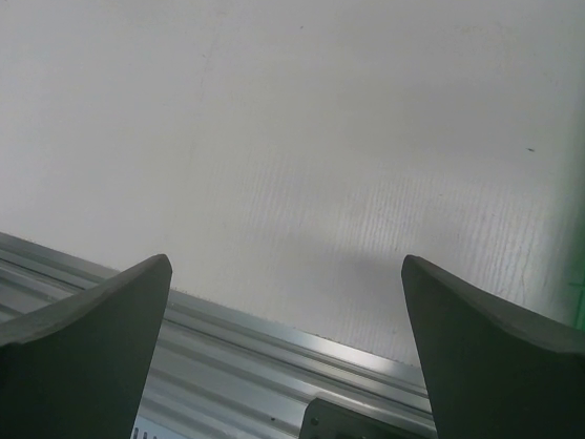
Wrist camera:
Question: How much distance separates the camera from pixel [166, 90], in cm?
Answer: 41.4 centimeters.

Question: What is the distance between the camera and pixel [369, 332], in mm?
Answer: The depth is 347 millimeters.

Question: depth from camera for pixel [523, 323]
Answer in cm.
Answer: 8.3 centimeters or so.

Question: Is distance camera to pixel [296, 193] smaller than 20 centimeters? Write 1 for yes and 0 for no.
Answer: 0

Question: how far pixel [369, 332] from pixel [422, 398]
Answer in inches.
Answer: 2.5 inches or so.

